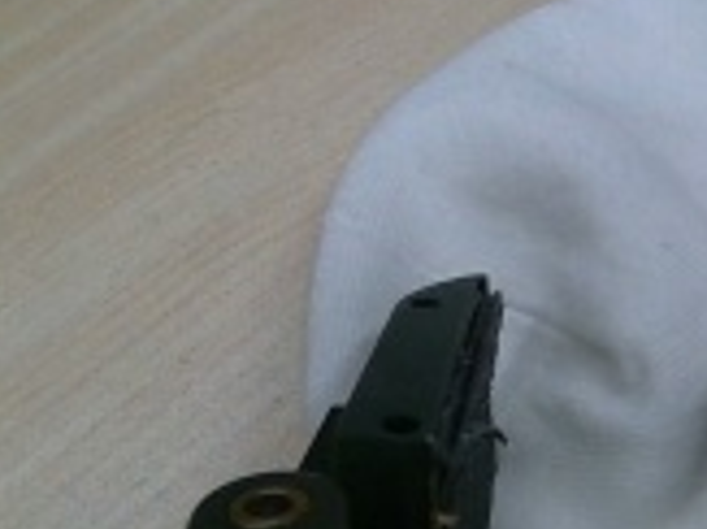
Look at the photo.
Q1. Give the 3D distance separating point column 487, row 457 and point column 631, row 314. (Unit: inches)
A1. 0.9 in

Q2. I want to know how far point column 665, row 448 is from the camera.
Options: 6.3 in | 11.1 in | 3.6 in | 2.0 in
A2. 3.6 in

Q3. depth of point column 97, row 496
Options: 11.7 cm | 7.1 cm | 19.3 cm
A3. 11.7 cm

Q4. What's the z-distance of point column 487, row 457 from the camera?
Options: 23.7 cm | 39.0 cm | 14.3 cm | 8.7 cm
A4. 8.7 cm

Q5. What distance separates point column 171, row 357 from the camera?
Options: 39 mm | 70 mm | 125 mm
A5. 125 mm

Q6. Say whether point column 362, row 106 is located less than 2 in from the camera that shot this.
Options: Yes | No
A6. No

